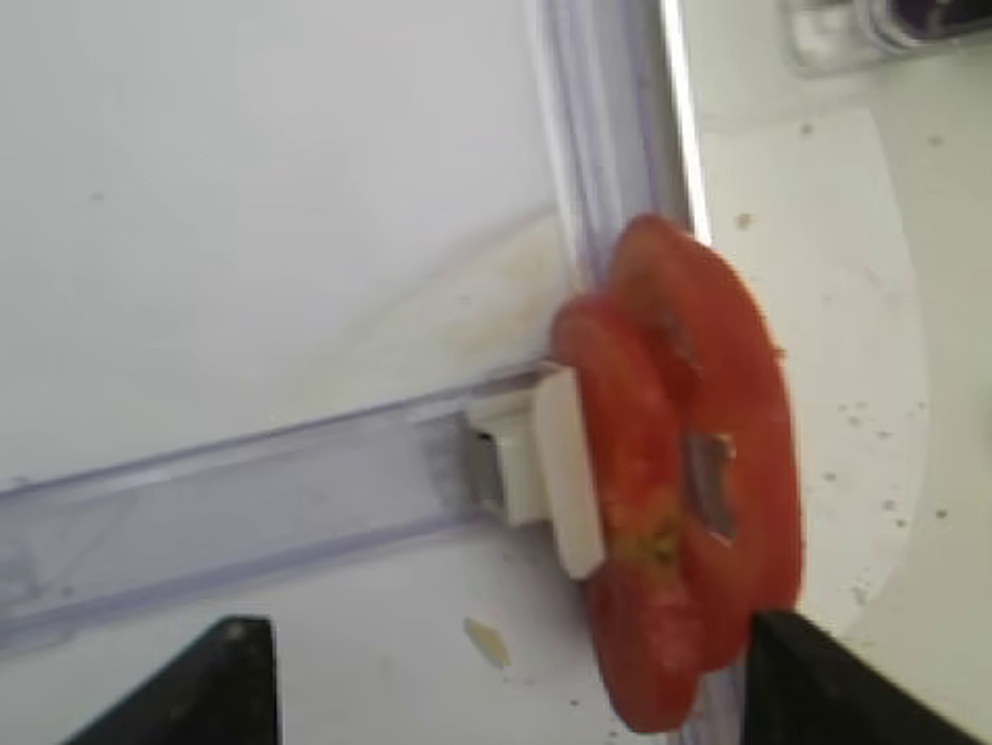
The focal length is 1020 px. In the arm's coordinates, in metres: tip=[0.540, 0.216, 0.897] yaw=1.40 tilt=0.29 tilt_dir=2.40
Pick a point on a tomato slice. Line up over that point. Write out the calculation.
Tomato slice: pixel (643, 612)
Going straight down, the gripper lands at: (423, 501)
Offset right in the image ≈ 0.038 m
Offset up in the image ≈ -0.014 m
Image right, in the arm's axes = (cos(yaw), sin(yaw)) = (cos(1.40), sin(1.40)) = (0.170, 0.985)
Image up, in the arm's axes = (-sin(yaw), cos(yaw)) = (-0.985, 0.170)
Move = offset right · image right + offset up · image up = 0.038 · (0.170, 0.985) + (-0.014) · (-0.985, 0.170) = (0.020, 0.035) m
Target = tip + move = (0.540, 0.216) + (0.020, 0.035) = (0.560, 0.251) m
Length of the move = √(0.020² + 0.035²) = 0.040 m
Lined up before moving (within 0.02 m)? 0.040 ≥ 0.02, so no
